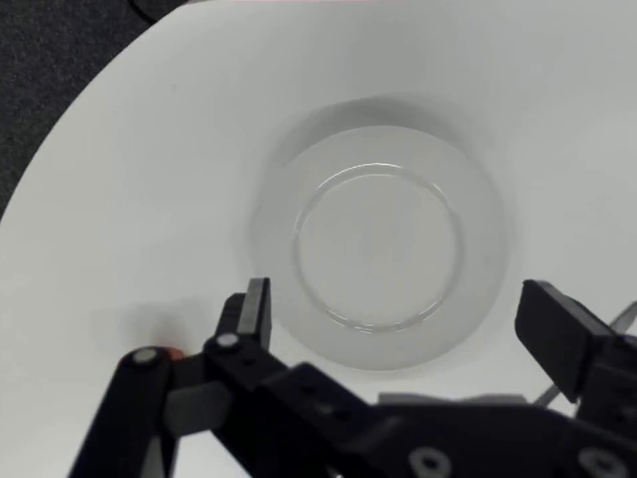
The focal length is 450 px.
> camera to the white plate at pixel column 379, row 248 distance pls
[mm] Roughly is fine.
477
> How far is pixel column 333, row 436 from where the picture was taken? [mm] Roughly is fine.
79
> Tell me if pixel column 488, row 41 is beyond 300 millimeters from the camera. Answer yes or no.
yes
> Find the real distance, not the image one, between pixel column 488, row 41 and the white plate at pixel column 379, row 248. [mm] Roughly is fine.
224
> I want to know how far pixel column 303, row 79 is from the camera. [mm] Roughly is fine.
457
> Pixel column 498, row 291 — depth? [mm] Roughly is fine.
459
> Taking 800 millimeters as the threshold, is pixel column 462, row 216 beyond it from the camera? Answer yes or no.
no
